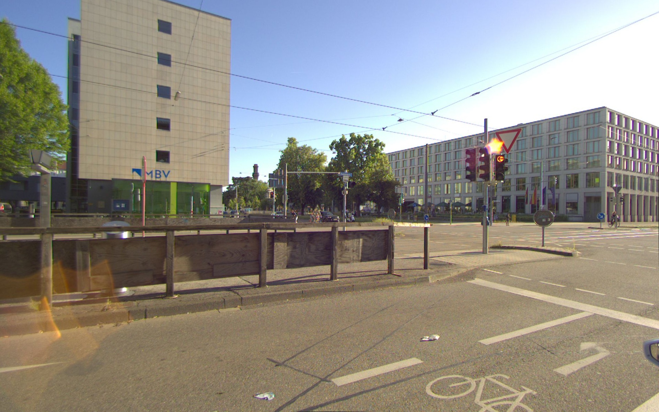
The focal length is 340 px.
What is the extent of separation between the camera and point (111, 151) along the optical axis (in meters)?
33.4

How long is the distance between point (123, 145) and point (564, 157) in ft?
278

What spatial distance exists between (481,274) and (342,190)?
6644cm

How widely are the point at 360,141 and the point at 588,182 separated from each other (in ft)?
163

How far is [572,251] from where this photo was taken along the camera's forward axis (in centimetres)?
1166

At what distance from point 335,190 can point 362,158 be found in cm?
875

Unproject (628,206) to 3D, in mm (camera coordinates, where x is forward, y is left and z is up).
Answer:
(77636, -68101, 386)

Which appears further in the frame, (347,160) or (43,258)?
(347,160)

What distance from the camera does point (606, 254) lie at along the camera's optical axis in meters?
11.4

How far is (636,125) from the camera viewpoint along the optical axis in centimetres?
7946

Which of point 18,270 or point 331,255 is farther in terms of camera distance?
point 331,255

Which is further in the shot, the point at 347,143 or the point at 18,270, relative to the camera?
the point at 347,143

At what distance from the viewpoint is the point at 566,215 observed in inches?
2756

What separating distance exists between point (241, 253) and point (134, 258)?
154 centimetres

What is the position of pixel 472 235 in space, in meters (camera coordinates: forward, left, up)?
(18.94, -7.89, -1.46)

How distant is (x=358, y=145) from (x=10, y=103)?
51.8 m

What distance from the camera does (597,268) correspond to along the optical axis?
28.8 ft

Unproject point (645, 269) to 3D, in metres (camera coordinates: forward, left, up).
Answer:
(8.67, -8.03, -1.51)

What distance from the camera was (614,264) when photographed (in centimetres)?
933

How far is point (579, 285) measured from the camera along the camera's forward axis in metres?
6.75

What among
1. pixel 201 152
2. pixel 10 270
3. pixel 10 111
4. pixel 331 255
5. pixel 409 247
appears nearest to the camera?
pixel 10 270

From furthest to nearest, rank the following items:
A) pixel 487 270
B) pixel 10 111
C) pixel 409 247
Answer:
pixel 10 111, pixel 409 247, pixel 487 270

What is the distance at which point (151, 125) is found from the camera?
35.2 metres
